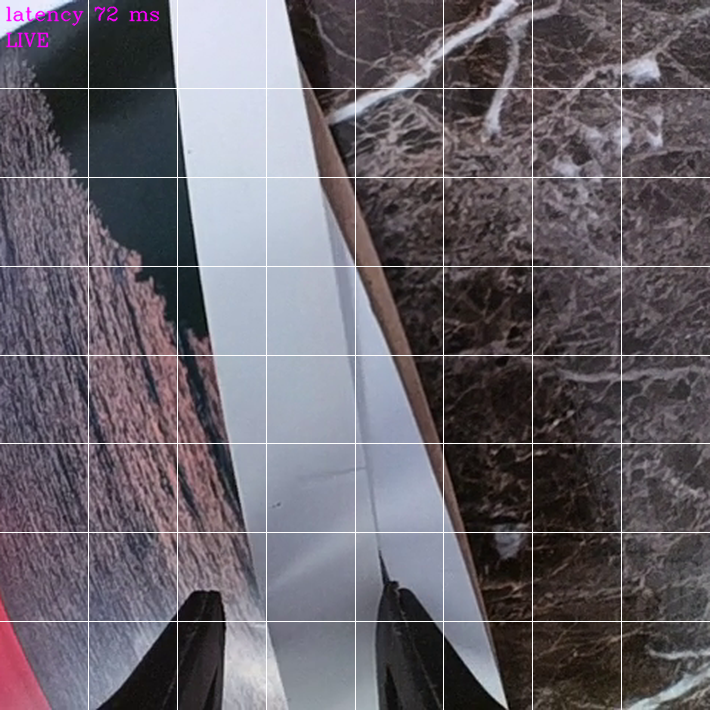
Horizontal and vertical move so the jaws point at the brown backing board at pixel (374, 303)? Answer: Right by 14mm, up by 54mm.
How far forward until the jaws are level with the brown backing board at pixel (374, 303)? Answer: Approximately 30mm.
